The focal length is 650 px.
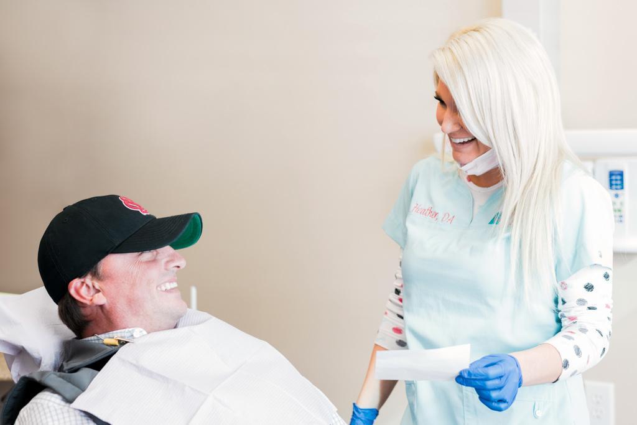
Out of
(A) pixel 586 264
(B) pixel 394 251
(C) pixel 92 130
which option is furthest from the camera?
(C) pixel 92 130

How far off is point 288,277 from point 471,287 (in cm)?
100

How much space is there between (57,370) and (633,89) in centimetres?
156

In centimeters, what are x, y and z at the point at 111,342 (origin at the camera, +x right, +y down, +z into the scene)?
(-41, 26, 127)

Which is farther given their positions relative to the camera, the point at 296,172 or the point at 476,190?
the point at 296,172

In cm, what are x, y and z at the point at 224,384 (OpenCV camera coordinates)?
(-17, 32, 119)

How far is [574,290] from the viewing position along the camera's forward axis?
3.93 feet

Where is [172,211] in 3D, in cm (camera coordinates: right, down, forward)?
(-54, 0, 238)

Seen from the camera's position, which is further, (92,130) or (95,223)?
(92,130)

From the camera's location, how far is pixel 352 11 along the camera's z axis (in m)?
2.04

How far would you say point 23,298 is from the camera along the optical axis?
1.43m

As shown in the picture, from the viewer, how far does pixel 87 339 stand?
129 cm

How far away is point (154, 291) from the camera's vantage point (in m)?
1.33

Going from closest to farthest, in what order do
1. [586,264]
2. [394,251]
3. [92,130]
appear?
[586,264]
[394,251]
[92,130]

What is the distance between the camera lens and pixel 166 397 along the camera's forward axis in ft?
3.79

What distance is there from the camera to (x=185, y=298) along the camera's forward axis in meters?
2.38

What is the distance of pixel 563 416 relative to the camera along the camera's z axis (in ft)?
4.16

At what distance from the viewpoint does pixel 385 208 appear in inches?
80.8

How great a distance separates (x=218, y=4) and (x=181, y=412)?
5.03ft

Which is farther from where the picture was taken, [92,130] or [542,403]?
[92,130]

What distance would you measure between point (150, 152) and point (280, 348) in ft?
2.82

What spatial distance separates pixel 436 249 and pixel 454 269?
64 millimetres

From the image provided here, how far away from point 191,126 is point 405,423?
1339 mm
